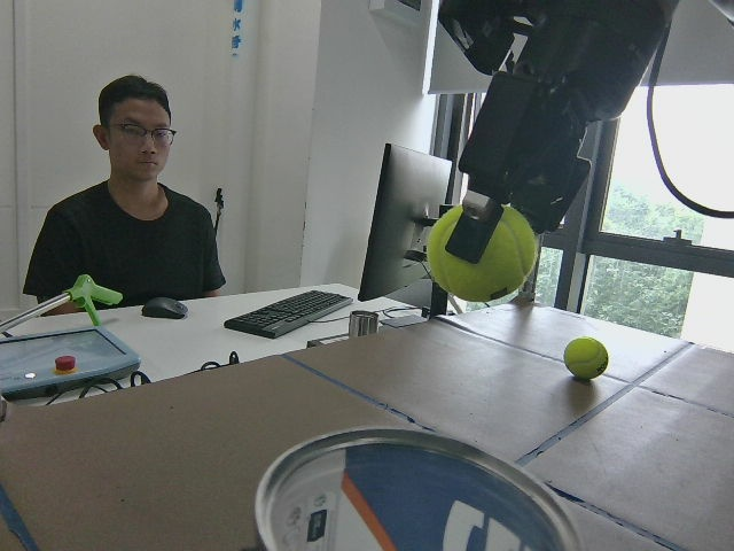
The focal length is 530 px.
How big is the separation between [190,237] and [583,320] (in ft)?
3.573

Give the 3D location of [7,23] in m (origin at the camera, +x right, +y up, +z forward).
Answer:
(-1.430, 1.013, 2.099)

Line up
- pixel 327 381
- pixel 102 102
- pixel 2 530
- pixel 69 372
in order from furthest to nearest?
pixel 102 102 → pixel 69 372 → pixel 327 381 → pixel 2 530

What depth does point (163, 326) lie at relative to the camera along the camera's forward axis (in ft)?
4.067

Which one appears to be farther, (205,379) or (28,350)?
(28,350)

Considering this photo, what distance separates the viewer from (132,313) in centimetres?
131.9

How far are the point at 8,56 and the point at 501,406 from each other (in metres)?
2.398

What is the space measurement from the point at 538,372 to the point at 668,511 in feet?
1.212

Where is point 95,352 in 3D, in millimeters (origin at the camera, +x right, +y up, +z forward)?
(-493, -135, 966)

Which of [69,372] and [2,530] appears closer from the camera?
[2,530]

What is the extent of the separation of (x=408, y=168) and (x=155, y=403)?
72.6 cm

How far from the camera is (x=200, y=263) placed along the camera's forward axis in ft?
5.213

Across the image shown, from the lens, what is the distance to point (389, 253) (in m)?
1.149

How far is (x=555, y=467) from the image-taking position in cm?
57.0

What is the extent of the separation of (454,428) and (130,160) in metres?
1.124

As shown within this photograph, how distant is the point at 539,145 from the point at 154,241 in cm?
135.8

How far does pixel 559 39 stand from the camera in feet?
0.943

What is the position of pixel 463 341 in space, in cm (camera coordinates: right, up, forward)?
(18.2, -11.8, 100.6)

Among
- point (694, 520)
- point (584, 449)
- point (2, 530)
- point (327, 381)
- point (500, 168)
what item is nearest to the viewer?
point (500, 168)

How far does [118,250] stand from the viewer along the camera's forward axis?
140.2cm

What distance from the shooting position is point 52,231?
1.339 metres

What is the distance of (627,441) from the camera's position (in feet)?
2.137

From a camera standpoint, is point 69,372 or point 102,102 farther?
point 102,102
